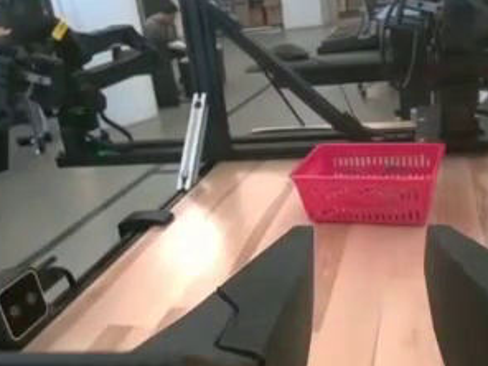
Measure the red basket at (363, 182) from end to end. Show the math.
True span: about 14.2 cm
Endpoints: (295, 183), (434, 183)
Span in the image = 434 - 295 = 139 px
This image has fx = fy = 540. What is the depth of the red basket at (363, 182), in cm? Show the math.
Distance = focal length * true span / span in the image = 540 * 14.2 / 139 = 55.2 cm
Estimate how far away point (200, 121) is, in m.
0.766
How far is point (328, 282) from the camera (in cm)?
46.5
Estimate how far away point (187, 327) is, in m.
0.065
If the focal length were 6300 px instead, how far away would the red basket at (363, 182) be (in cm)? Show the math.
Distance = focal length * true span / span in the image = 6300 * 14.2 / 139 = 643.6 cm
